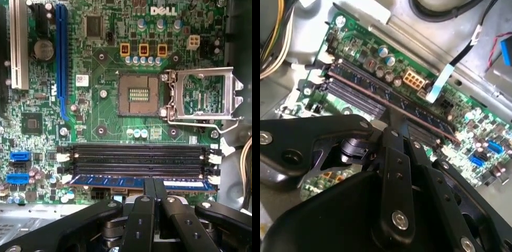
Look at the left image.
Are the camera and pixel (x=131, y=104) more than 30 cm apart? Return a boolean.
False
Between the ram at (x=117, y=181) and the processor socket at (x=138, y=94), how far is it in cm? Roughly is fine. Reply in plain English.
A string stretched from the processor socket at (x=138, y=94) to the ram at (x=117, y=181) would measure 9 cm.
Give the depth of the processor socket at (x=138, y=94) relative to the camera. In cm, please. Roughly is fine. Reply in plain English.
The depth of the processor socket at (x=138, y=94) is 21 cm.
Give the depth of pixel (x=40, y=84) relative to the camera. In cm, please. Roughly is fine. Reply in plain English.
The scene depth at pixel (x=40, y=84) is 22 cm.
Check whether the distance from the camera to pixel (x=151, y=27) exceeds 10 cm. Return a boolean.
True
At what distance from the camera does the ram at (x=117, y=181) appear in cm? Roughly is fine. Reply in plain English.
The range from the camera to the ram at (x=117, y=181) is 20 cm.
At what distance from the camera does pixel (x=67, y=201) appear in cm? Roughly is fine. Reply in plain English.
The camera's distance to pixel (x=67, y=201) comes out to 23 cm.
